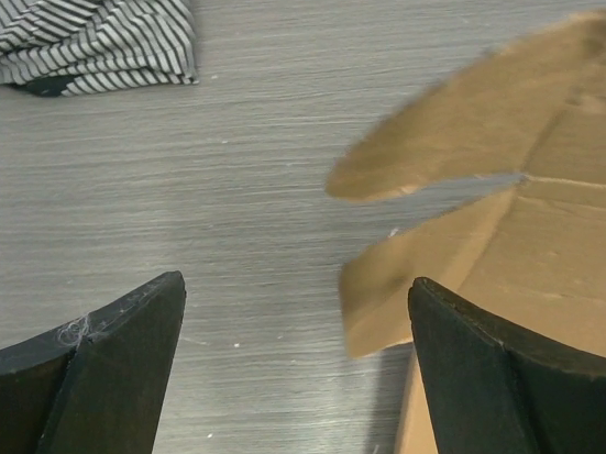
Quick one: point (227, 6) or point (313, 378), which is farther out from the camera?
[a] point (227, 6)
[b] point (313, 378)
a
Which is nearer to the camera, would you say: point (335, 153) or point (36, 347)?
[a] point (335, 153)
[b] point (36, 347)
b
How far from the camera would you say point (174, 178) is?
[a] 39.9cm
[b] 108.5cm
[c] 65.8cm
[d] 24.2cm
a
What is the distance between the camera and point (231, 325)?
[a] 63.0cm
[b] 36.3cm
b
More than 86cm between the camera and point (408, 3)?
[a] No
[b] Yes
a
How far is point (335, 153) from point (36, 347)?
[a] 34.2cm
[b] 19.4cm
a
